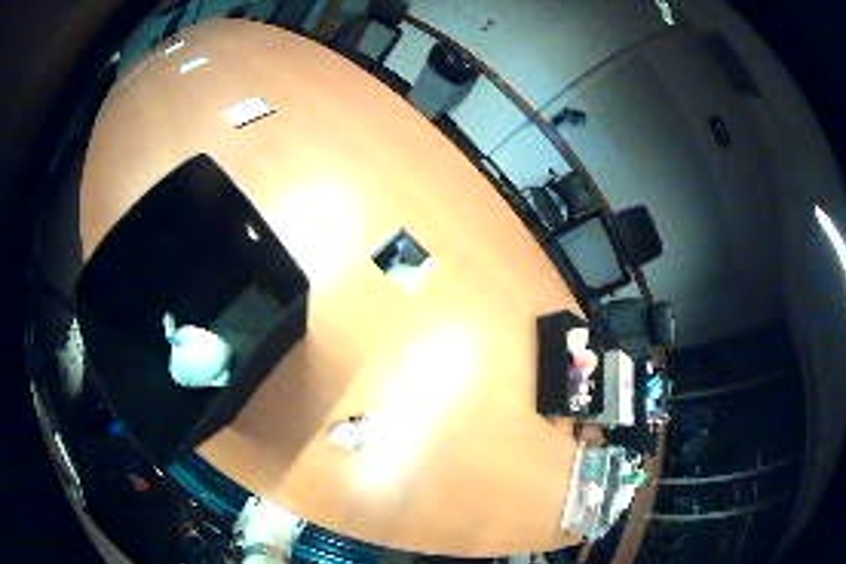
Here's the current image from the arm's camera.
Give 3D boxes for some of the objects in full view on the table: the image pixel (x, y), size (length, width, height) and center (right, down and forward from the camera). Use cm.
small white object: [347, 433]; [7.4, 6.5, 4.8]; [-16.6, 31.5, 40.9] cm

